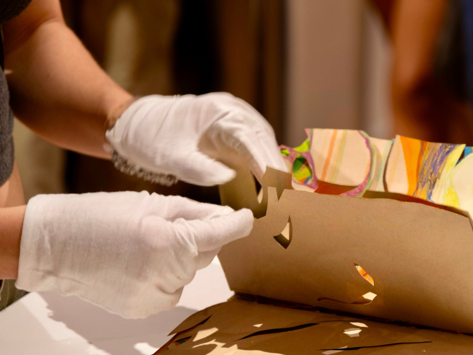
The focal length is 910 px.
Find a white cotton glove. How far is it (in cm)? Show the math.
Location: (122, 245)
Opposite edges: (19, 255), (249, 231)
Apparent span = √((249 − 19)² + (255 − 231)²) = 231 px
Actual span ≈ 17.4 cm
Distance = focal length × actual span ÷ apparent span = 910 × 17.4 ÷ 231 = 68.5 cm
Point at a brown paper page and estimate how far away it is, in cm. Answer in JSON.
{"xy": [368, 260], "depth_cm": 72.2}
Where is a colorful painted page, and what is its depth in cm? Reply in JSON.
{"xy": [440, 187], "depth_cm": 79.3}
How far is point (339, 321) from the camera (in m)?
0.756
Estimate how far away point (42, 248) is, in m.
0.682
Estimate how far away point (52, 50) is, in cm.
92.7
